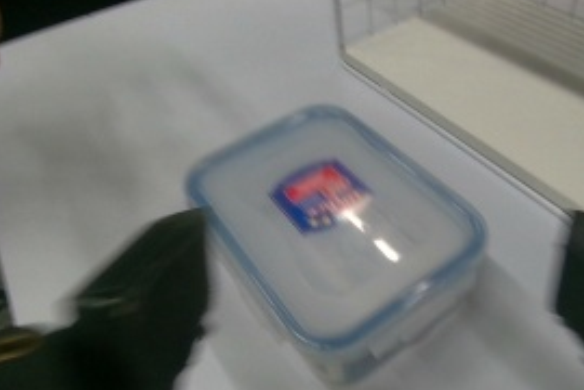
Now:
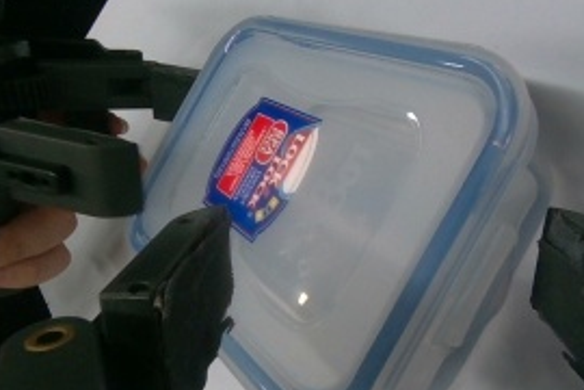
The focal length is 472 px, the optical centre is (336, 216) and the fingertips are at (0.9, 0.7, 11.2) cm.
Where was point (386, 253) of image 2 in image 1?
[387, 281]
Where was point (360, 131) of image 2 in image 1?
[395, 212]
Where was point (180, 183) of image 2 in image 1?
[248, 173]
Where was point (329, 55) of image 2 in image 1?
[388, 163]
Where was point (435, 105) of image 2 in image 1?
[442, 223]
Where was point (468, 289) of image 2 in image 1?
[419, 319]
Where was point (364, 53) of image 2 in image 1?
[411, 175]
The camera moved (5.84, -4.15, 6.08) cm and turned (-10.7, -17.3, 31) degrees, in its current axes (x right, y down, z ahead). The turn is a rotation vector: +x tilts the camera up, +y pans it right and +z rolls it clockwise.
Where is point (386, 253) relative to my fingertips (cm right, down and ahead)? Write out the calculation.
Same point in image 1: (387, 281)
Lens distortion: small
Without the rotation = (387, 281) rotated by (10.7, 17.3, -31) degrees = (539, 119)
Shift in x = 539 − 386 = 153 px
Pixels from centre = 539 − 336 = 203 px
Depth = (focal length × move right − pixels from centre × move ahead) ÷ shift = (472 × 5.84 − 203 × 6.08) ÷ 153 = (2756.48 − 1234.24) ÷ 153 = 1522.24 ÷ 153 = 9.9 cm
Right of the camera = (x − centre x) × depth ÷ focal length = (386 − 336) × 9.9 ÷ 472 = 1.0 cm
Down from the camera = (y − centre y) × depth ÷ focal length = (253 − 216) × 9.9 ÷ 472 = 0.8 cm
From the fingertips = (right, down, depth) − fingertips = (1.0, 0.8, 9.9) − (0.9, 0.7, 11.2) = (0.1, 0.1, -1.3) cm
Between the fingers? yes
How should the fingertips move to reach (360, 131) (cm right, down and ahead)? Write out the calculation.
Same point in image 1: (395, 212)
Lens distortion: small
Without the rotation = (395, 212) rotated by (10.7, 17.3, -31) degrees = (510, 48)
Shift in x = 510 − 360 = 150 px
Pixels from centre = 510 − 336 = 174 px
Depth = (focal length × move right − pixels from centre × move ahead) ÷ shift = (472 × 5.84 − 174 × 6.08) ÷ 150 = (2756.48 − 1057.92) ÷ 150 = 1698.56 ÷ 150 = 11.3 cm
Right of the camera = (x − centre x) × depth ÷ focal length = (360 − 336) × 11.3 ÷ 472 = 0.6 cm
Down from the camera = (y − centre y) × depth ÷ focal length = (131 − 216) × 11.3 ÷ 472 = -2.0 cm
From the fingertips = (right, down, depth) − fingertips = (0.6, -2.0, 11.3) − (0.9, 0.7, 11.2) = (-0.3, -2.7, 0.1) cm
Between the fingers? no
